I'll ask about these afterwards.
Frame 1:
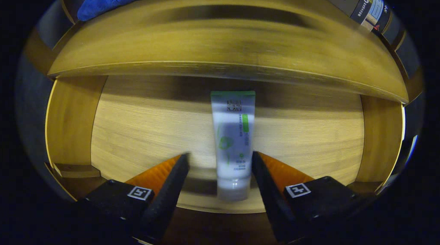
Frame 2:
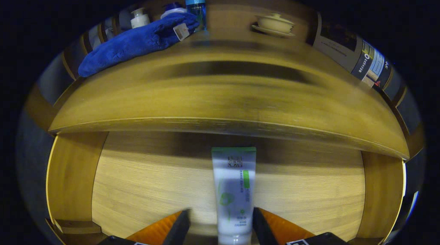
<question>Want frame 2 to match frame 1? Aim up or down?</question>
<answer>down</answer>
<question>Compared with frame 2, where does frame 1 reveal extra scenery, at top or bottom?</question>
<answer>bottom</answer>
